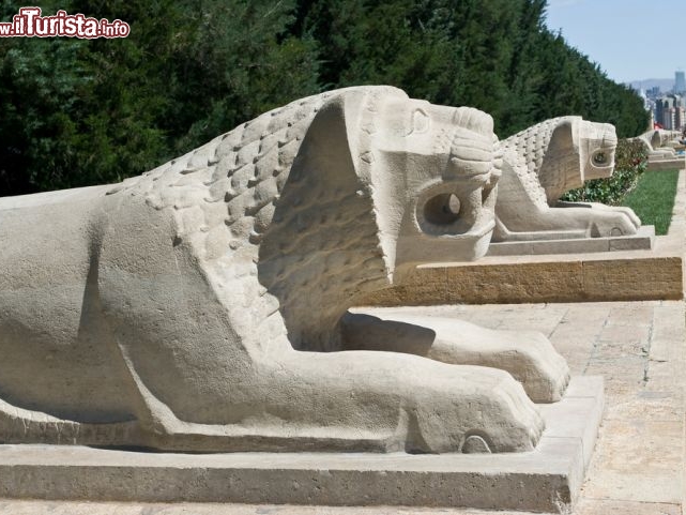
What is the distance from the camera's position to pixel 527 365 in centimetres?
418

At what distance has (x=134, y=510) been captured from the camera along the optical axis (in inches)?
140

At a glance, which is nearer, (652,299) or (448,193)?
(448,193)

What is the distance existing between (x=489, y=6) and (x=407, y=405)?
2208 centimetres

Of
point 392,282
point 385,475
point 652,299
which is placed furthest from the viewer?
point 652,299

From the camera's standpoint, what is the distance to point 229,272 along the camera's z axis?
11.9 ft

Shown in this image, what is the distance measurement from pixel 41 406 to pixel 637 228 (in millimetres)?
6757

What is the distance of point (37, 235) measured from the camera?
3.92 m

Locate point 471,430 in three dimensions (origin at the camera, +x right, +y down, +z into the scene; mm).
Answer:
(436, 589, 3390)

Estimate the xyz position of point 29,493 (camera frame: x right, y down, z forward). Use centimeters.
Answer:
(-117, 88, 374)

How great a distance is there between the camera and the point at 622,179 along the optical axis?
19.7 m

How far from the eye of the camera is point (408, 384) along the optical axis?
11.3 ft

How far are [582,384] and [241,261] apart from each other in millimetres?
1733

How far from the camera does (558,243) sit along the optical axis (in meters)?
8.95

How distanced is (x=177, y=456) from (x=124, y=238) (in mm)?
823

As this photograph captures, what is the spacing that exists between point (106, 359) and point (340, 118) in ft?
4.15

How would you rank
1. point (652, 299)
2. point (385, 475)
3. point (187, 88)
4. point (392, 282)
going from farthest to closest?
point (187, 88) > point (652, 299) > point (392, 282) > point (385, 475)

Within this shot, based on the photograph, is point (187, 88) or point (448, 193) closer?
point (448, 193)

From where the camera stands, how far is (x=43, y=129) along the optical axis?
956 centimetres

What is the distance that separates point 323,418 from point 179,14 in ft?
29.0

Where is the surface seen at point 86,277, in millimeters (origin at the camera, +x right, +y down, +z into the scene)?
(-967, 77, 3775)

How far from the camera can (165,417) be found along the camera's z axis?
370cm

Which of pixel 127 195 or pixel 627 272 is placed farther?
pixel 627 272
